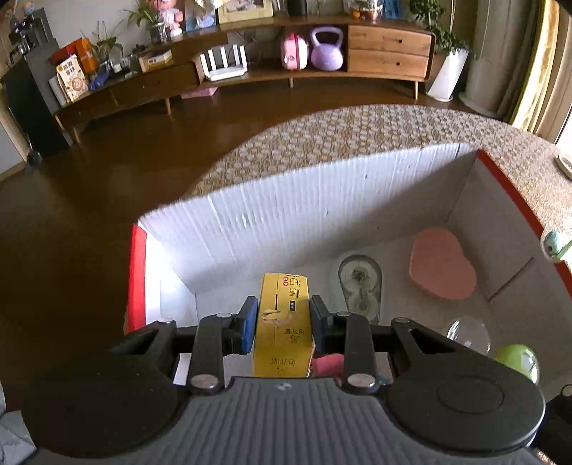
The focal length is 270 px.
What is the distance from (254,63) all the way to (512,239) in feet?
5.72

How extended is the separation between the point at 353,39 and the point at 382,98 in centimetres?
42.1

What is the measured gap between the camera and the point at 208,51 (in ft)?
4.14

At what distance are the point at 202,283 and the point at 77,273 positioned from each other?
42.69 inches

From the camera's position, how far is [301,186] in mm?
177

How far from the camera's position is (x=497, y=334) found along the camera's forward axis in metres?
0.18

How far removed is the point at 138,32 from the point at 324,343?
6.644 ft

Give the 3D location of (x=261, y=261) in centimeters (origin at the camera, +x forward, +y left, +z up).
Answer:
(22.7, 1.8, -2.0)

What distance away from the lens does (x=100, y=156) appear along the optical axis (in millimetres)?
1356

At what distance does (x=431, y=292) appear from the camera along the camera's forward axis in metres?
0.20

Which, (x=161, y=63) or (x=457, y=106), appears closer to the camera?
(x=161, y=63)

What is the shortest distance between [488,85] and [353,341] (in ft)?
6.47

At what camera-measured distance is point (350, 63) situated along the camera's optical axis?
48.32 inches

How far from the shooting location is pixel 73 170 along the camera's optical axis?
1338mm

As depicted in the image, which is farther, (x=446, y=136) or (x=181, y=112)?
(x=181, y=112)

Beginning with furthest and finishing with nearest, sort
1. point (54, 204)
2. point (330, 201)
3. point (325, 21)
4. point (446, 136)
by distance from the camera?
1. point (54, 204)
2. point (325, 21)
3. point (446, 136)
4. point (330, 201)

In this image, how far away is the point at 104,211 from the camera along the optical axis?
42.78 inches

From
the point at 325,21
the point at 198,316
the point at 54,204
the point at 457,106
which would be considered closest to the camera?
the point at 198,316

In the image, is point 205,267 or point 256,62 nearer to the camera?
point 205,267

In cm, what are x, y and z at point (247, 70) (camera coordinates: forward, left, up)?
(139.3, 21.7, 102.0)

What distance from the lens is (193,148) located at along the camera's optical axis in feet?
4.13

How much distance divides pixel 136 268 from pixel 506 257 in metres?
0.28

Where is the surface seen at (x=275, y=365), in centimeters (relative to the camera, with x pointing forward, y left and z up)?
(12.4, 0.4, -6.4)
